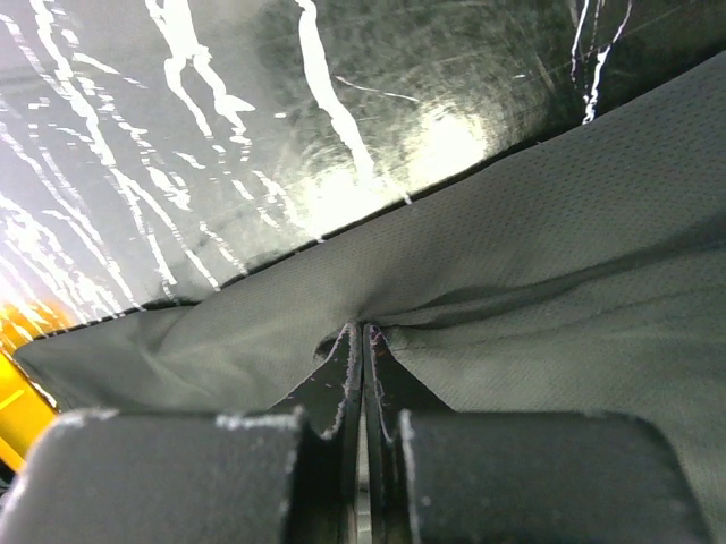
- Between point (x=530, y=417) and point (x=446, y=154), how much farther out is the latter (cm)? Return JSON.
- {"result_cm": 8.3}
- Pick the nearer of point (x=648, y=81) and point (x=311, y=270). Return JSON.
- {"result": "point (x=648, y=81)"}
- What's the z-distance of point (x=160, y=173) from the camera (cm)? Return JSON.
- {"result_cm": 17.6}
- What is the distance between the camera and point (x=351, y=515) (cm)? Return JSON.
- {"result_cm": 6.7}
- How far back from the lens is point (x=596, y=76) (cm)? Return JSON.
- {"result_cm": 9.2}
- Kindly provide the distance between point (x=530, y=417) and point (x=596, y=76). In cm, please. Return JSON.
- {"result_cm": 8.6}
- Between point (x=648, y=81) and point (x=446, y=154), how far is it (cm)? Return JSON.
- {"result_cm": 4.6}
